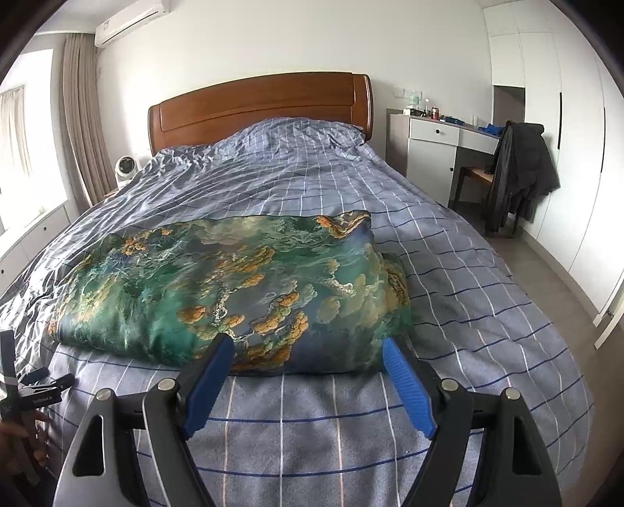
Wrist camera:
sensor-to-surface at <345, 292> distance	24.1 cm.
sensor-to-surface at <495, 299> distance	27.5 cm.
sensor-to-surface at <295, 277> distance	26.0 cm.
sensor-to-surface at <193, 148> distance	140.6 cm.
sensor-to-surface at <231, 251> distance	31.2 cm.
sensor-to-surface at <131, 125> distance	144.5 cm.
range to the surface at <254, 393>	20.6 cm.
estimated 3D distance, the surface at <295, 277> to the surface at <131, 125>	241.6 cm.
